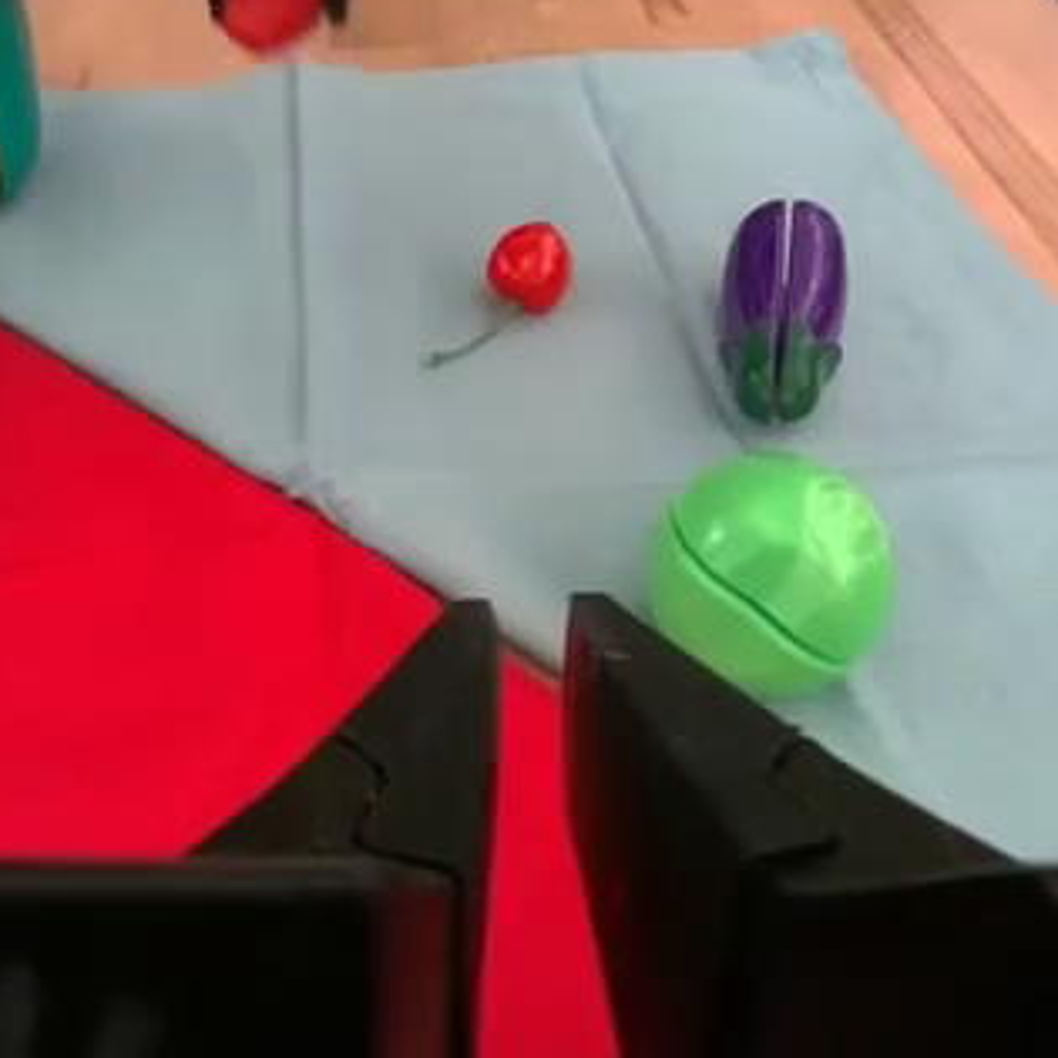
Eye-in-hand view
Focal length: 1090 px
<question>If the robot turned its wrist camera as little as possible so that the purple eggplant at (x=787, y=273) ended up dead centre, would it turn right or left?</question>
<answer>Right.</answer>
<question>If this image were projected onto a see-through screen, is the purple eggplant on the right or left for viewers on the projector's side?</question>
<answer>Right.</answer>
